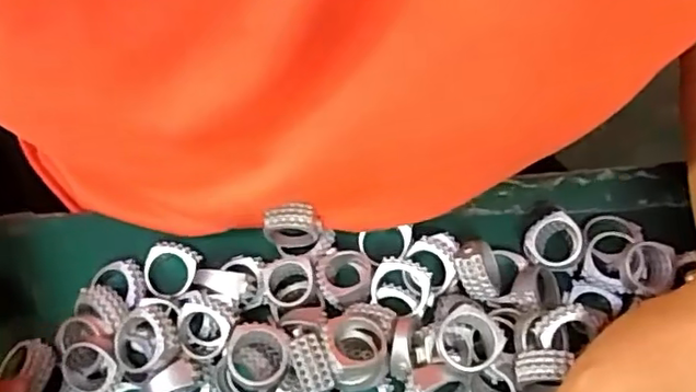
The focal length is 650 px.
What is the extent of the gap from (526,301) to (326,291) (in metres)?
0.08

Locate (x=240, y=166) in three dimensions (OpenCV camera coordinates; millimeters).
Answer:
(-38, -10, 230)

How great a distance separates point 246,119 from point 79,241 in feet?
0.42

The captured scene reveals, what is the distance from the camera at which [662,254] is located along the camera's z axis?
26.2 cm

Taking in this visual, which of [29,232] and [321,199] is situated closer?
[321,199]

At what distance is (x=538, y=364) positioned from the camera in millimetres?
235

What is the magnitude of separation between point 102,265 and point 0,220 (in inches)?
2.07

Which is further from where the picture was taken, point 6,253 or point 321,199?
point 6,253

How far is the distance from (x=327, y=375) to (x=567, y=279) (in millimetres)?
112

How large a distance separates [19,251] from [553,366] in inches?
9.04

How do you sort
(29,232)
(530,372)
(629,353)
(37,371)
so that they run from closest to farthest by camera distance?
(629,353)
(530,372)
(37,371)
(29,232)

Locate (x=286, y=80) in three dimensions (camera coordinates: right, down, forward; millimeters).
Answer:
(-19, -35, 197)

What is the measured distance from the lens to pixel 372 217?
270mm

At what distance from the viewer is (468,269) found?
261 mm

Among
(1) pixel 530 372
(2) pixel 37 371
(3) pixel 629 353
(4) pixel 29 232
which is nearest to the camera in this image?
(3) pixel 629 353

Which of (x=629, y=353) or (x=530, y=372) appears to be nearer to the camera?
(x=629, y=353)

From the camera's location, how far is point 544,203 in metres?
0.30

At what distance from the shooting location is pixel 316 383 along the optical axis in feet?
0.78

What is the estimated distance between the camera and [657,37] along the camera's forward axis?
0.19m

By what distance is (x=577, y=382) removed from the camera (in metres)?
0.22

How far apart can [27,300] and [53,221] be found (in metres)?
0.04

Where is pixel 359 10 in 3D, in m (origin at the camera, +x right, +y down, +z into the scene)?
(0.003, -0.051, 0.178)

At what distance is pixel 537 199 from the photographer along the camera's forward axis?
0.30m
